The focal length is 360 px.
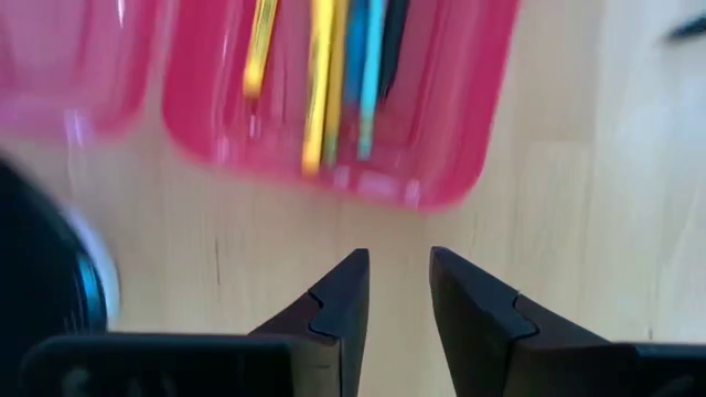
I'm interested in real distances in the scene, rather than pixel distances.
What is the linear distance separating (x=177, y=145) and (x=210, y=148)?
16 millimetres

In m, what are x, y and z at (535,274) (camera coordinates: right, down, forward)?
(0.101, 0.040, 0.200)

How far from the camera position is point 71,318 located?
166mm

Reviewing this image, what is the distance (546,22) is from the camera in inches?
7.54

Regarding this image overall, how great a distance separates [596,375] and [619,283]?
20.8 centimetres

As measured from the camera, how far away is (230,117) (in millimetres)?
179

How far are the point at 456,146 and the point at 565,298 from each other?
0.108 meters

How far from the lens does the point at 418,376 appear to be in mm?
199

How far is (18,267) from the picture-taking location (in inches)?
6.43

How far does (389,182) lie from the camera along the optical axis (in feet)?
0.621

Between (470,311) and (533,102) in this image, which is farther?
(533,102)

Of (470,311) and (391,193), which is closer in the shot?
(470,311)

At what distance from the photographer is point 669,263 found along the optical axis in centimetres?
20.7

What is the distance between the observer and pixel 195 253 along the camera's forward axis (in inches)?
7.25

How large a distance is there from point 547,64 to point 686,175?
0.106 m

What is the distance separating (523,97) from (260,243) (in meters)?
0.161

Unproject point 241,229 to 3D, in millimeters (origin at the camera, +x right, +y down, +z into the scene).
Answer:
(-60, 14, 185)

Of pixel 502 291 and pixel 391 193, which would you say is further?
pixel 391 193

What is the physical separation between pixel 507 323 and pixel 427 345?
0.148 metres

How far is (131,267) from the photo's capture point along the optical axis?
0.597ft

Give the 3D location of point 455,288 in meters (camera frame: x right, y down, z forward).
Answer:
(0.023, 0.020, 0.083)
